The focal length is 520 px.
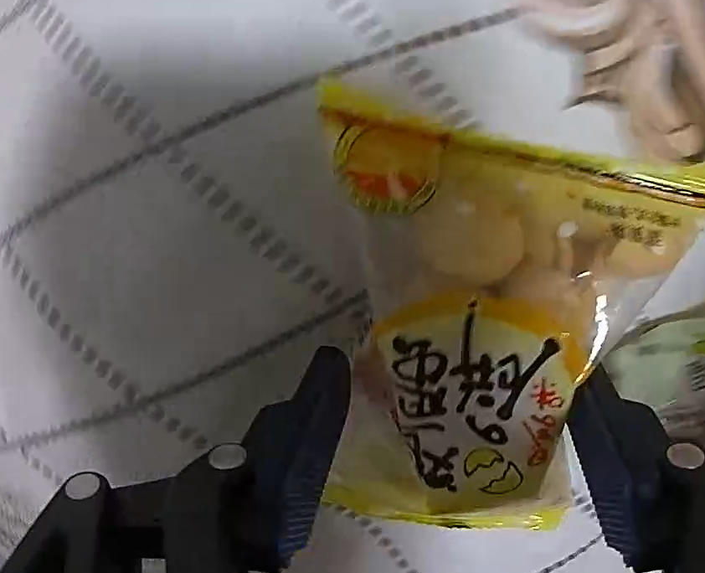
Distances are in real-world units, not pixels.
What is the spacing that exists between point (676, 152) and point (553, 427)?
0.233 feet

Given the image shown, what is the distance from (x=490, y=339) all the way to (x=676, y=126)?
0.235ft

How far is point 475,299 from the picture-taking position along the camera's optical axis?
8.3 centimetres

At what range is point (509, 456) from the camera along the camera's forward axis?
94 mm

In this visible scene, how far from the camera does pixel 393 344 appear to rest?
8.9cm

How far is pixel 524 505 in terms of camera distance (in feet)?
0.323

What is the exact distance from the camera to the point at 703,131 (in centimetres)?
10.0

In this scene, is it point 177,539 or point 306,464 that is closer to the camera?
point 177,539

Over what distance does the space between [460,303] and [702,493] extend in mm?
50

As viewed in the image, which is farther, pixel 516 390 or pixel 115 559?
pixel 516 390

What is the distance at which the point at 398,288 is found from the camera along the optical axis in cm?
8.6

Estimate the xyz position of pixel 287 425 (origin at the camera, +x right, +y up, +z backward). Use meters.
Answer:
(-0.012, -0.025, -0.089)

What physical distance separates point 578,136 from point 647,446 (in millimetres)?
67

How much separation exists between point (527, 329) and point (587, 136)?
0.161ft

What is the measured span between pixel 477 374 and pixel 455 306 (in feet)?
0.044

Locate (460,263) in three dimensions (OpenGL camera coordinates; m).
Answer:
(0.018, 0.004, -0.083)

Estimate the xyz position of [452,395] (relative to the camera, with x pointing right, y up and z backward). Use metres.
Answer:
(0.017, -0.020, -0.091)

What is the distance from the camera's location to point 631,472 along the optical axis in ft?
0.221

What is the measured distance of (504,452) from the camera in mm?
93

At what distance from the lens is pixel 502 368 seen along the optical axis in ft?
0.282
